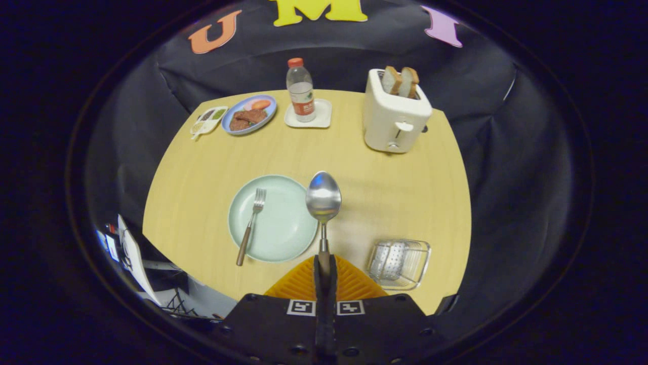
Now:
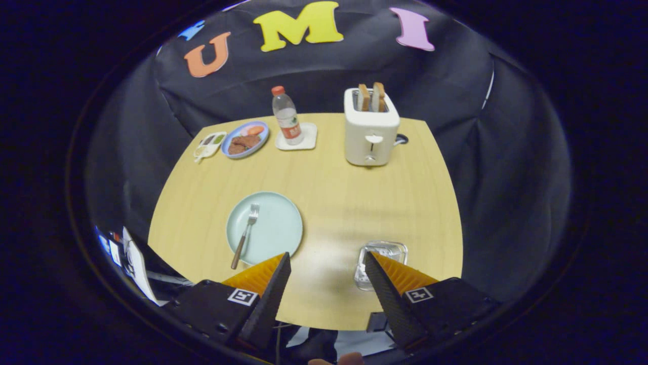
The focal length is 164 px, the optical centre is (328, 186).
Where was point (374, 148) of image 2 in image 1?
[400, 135]
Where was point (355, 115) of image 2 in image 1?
[386, 99]
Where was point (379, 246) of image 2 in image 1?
[398, 241]
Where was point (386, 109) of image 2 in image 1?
[416, 96]
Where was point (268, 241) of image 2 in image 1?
[276, 232]
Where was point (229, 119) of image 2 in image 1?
[232, 93]
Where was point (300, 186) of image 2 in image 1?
[313, 169]
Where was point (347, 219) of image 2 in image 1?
[364, 210]
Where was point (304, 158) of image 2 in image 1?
[317, 138]
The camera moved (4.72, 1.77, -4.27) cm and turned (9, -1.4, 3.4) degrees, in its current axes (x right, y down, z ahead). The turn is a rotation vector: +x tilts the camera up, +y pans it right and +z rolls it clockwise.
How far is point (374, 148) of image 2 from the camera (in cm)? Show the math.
In image 1: (400, 135)
Lens distortion: too large to triangulate
Depth by eye ≈ 36.8 cm
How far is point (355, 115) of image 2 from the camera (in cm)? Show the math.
In image 1: (386, 99)
Lens distortion: too large to triangulate
Depth by eye ≈ 32.6 cm
